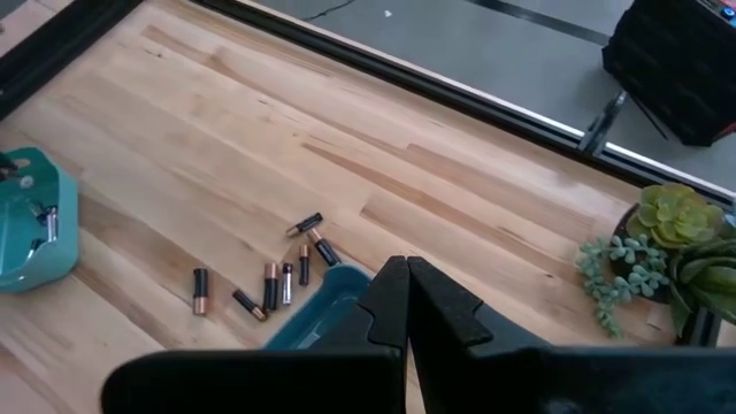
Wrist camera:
Measured from the camera, the surface at (132, 214) is 0.444 meters away.
Between the surface at (541, 24) and the small potted plant @ (674, 253), the one that lies farther from the camera is the surface at (541, 24).
Seen from the camera, the surface at (688, 243) lies at a depth of 0.313 meters.
The surface at (706, 33) is at a depth of 1.162 meters.
Of the surface at (472, 206) and the surface at (419, 361), the camera is farther from the surface at (472, 206).
